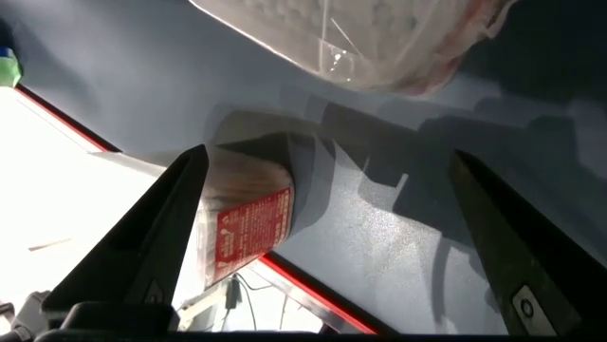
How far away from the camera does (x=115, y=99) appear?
0.838ft

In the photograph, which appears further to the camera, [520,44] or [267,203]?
[267,203]

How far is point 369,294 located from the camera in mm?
177

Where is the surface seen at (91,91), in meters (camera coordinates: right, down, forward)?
(-0.183, -0.068, 0.269)

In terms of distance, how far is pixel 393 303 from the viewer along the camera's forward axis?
0.561 ft

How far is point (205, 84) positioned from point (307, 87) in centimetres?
7.7

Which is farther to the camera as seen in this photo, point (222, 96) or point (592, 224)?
point (222, 96)

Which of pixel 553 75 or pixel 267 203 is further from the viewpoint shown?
pixel 267 203

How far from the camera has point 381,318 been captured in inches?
6.94

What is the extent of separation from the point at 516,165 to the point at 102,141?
302 millimetres

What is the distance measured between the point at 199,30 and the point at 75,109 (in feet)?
0.544

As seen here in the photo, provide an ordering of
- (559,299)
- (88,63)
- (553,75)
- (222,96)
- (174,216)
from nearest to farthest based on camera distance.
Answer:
(559,299)
(174,216)
(553,75)
(222,96)
(88,63)

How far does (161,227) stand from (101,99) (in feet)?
0.777

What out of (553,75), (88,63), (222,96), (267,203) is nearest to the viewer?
(553,75)

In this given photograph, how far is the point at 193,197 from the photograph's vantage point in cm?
11.6

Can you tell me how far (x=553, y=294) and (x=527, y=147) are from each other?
0.277ft

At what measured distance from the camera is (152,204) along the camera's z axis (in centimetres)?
9.2

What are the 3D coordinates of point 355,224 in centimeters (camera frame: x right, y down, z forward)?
(3.0, 3.1, 17.5)

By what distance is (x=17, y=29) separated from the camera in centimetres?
31.2

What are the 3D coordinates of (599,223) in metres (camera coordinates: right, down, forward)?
(0.120, 0.021, 0.124)

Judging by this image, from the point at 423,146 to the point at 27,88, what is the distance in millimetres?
392

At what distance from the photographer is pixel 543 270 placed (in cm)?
6.9

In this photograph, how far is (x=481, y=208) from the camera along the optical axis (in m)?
0.098
